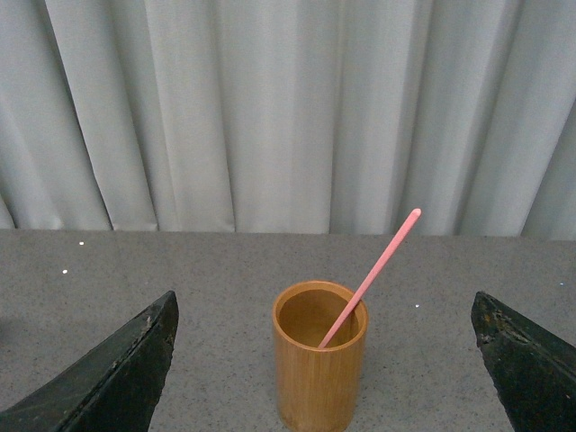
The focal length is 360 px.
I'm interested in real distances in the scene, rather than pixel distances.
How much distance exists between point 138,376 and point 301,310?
0.28m

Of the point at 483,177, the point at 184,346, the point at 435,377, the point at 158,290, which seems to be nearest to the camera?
the point at 435,377

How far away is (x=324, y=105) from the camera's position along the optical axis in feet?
1.77

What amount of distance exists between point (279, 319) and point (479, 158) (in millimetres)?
492

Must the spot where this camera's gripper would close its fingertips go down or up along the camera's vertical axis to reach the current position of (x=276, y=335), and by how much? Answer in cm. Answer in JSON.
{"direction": "down", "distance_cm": 7.2}

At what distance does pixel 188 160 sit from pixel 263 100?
15.3cm

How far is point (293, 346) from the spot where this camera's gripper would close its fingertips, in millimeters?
196

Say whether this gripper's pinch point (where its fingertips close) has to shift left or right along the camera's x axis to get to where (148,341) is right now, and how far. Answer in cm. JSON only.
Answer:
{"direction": "left", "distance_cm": 4.0}

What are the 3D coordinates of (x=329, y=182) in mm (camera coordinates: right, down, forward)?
(71, -66, 619)

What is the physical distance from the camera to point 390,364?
0.41 meters

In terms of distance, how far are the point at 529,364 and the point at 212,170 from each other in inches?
21.68

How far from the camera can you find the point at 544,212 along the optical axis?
0.65 m

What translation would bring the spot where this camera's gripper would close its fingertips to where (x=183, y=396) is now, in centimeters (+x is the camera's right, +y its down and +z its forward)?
(-11.9, 16.4, 27.7)

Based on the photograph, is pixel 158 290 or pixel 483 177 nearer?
pixel 158 290

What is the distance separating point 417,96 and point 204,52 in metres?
0.32

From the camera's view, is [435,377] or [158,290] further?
[158,290]

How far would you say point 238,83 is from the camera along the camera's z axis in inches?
21.30

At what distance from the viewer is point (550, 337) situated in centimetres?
7.9

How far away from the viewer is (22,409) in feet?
0.20

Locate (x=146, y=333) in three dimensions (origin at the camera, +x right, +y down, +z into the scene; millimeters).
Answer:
(-32, 25, 80)

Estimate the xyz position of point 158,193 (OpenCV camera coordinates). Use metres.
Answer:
(-0.229, -0.048, 0.633)

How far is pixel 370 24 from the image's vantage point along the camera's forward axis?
0.50 m

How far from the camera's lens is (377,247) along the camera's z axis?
614 millimetres

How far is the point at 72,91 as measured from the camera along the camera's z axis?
0.52m

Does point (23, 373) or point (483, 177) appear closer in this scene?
point (23, 373)

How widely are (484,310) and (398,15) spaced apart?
0.50 metres

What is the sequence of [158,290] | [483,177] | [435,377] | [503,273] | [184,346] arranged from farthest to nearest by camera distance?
[483,177]
[503,273]
[158,290]
[184,346]
[435,377]
